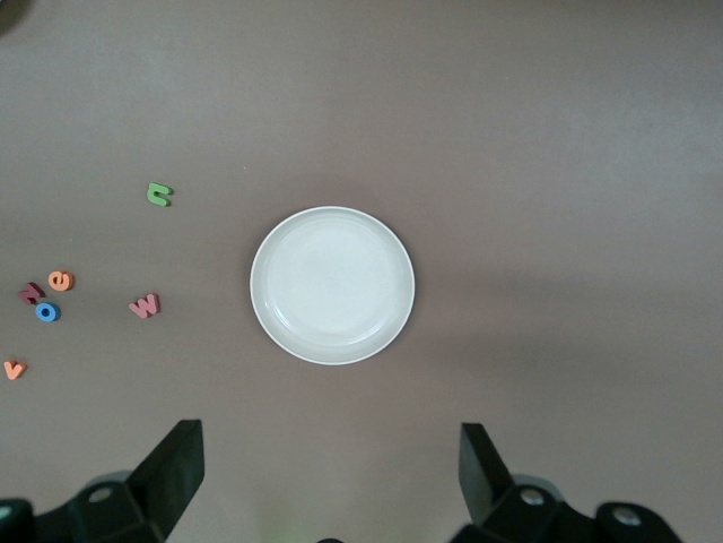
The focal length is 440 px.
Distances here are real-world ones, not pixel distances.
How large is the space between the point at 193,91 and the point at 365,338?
1.172ft

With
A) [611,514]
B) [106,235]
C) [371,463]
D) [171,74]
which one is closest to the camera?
[611,514]

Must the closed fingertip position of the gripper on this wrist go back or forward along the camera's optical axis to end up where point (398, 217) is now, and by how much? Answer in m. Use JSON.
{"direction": "forward", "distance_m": 0.367}

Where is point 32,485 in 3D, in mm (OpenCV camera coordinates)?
(-475, 304, 621)

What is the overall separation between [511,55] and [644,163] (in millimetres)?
204

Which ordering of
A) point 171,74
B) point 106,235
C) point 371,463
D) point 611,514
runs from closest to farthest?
point 611,514 < point 171,74 < point 106,235 < point 371,463

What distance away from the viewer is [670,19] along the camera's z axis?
48.0 cm

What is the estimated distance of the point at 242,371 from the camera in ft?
1.90

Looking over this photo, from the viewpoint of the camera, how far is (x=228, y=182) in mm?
522

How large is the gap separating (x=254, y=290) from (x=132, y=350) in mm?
195

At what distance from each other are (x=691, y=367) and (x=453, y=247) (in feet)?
1.18

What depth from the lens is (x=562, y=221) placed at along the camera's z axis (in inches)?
20.90

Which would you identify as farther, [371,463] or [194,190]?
[371,463]

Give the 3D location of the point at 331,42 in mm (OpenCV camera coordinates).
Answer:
(-37, -258, 485)

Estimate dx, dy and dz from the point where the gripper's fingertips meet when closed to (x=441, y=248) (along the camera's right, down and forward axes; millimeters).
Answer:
(105, -90, 375)

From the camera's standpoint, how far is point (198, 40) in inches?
19.10

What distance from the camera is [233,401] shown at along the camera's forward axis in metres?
0.59

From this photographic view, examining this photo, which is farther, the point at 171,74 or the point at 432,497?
the point at 432,497

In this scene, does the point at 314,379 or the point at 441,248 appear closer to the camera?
the point at 441,248

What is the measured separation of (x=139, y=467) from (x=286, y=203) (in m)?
0.43

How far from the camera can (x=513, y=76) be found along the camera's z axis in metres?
0.49

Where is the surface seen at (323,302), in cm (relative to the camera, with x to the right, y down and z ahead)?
(-5.1, 3.7, 55.0)

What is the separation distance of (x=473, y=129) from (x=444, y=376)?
312 mm

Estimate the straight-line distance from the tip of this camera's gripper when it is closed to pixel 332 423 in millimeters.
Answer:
456

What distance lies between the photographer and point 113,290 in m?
0.55

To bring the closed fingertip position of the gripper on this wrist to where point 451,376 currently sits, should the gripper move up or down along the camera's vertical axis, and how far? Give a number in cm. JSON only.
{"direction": "down", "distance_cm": 7.6}

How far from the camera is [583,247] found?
53.7 centimetres
